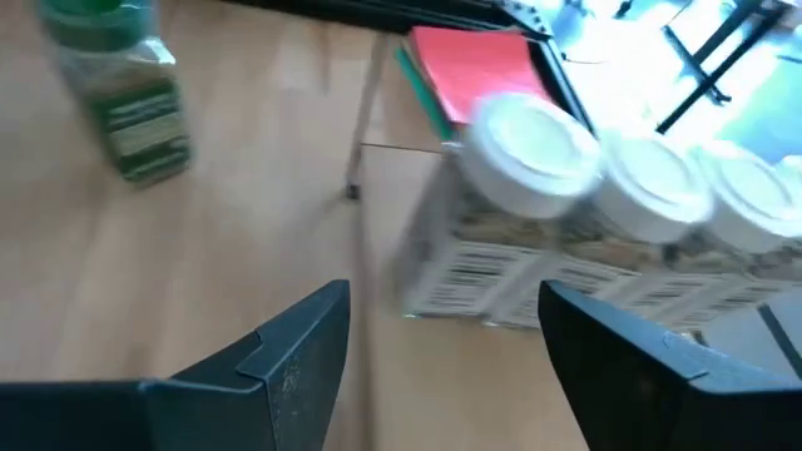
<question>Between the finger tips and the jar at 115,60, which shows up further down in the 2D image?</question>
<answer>The finger tips</answer>
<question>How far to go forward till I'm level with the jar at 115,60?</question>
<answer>~0.102 metres</answer>
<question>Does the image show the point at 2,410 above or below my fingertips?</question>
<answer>Below</answer>
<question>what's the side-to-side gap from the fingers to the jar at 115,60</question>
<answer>Left: 0.144 metres</answer>
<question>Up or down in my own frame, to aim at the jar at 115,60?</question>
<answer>Up</answer>
